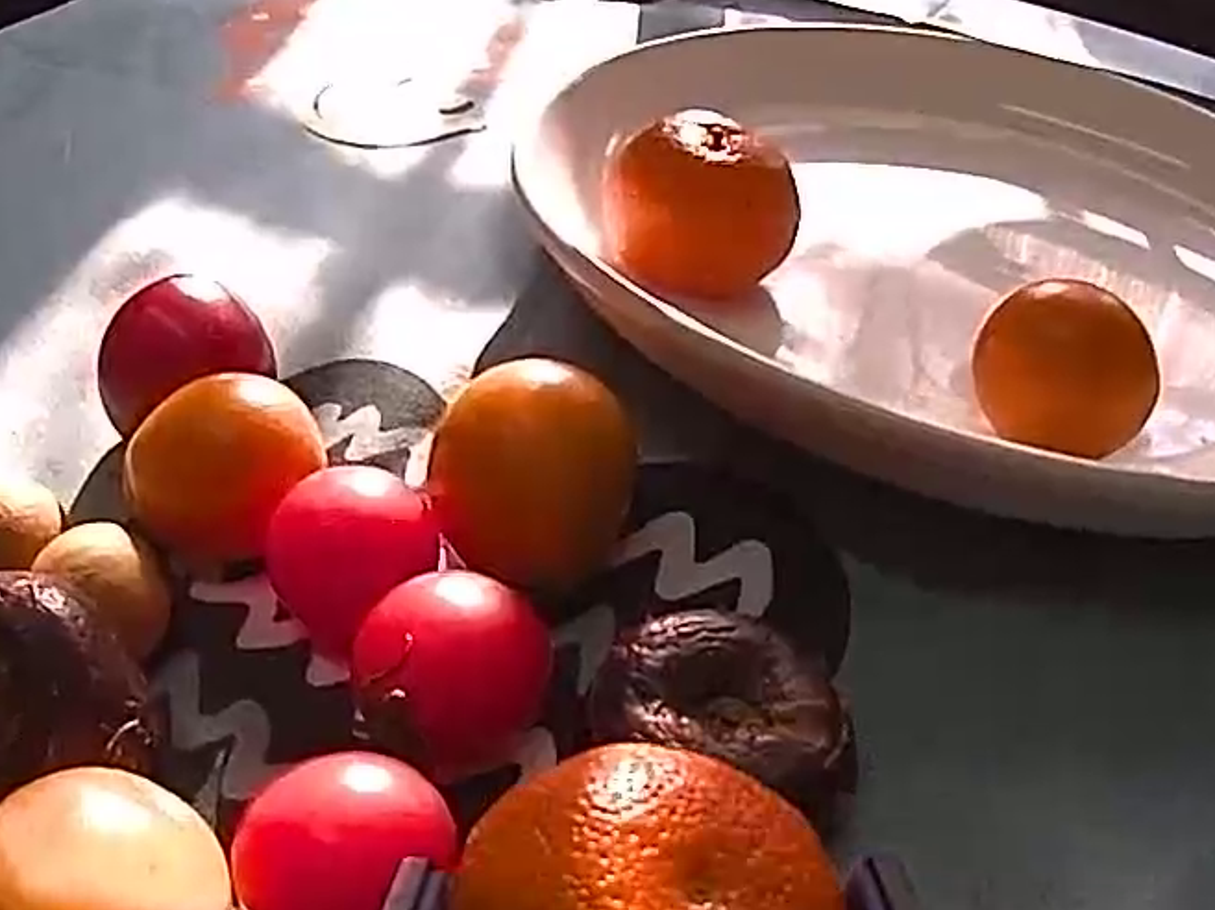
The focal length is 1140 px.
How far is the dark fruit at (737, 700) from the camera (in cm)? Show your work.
Real size ~ 3.8 cm
Opposite edges: (605, 658), (853, 738)
Size in pixels = sqrt((853 - 605)**2 + (738 - 658)**2) = 261 px
Distance = focal length * real size / size in pixels = 1140 * 3.8 / 261 = 16.6 cm
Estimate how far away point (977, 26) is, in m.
0.496
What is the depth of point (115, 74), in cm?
38.7
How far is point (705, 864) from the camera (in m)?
0.110
